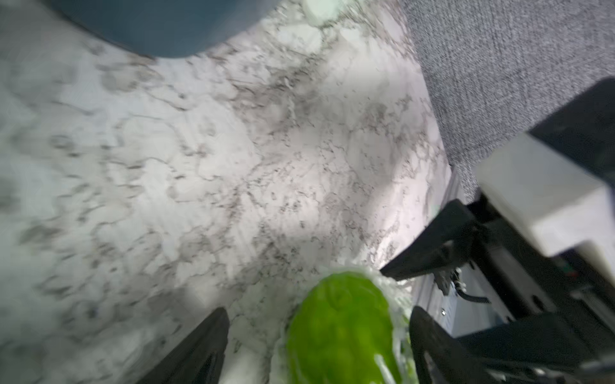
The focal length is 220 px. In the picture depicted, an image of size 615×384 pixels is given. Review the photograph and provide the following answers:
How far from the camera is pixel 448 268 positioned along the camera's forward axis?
174 millimetres

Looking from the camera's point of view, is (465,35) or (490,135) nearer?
(465,35)

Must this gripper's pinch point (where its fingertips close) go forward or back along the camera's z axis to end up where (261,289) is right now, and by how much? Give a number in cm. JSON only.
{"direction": "forward", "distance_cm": 3.0}

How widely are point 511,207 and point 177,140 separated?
146 millimetres

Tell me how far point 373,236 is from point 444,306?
0.22m

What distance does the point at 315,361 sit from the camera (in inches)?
3.81

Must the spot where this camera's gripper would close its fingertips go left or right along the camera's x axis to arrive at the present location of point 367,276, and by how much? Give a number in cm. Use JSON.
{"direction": "right", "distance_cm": 3.1}

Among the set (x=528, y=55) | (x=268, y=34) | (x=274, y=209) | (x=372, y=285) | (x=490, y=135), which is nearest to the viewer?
(x=372, y=285)

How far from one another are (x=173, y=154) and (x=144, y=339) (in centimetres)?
7.5

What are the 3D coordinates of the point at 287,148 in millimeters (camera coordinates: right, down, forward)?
(-19, -33, 159)

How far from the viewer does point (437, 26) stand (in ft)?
1.66

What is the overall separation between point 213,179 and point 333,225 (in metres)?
0.10

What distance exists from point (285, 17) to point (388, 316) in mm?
218

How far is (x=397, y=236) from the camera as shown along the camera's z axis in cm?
26.9

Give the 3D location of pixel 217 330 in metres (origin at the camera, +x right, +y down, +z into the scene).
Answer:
(-0.039, 0.051, 0.087)

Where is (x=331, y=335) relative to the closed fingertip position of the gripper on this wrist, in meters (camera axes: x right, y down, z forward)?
(0.008, 0.010, 0.003)

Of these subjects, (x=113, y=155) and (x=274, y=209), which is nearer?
(x=113, y=155)

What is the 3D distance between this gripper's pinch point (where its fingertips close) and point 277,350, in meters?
0.05

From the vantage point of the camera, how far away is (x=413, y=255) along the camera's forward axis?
0.514 ft

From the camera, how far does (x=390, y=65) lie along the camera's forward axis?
0.36 m

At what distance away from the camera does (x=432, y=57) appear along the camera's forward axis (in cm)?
53.2

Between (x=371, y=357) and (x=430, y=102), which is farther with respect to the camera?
(x=430, y=102)

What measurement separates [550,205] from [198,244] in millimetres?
140

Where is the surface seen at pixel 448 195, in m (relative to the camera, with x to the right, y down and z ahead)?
(0.300, -0.002, 0.481)

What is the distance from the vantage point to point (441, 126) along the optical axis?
0.58m

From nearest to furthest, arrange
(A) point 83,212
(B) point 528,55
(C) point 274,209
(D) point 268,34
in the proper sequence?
(A) point 83,212 → (C) point 274,209 → (D) point 268,34 → (B) point 528,55

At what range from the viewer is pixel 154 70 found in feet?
0.34
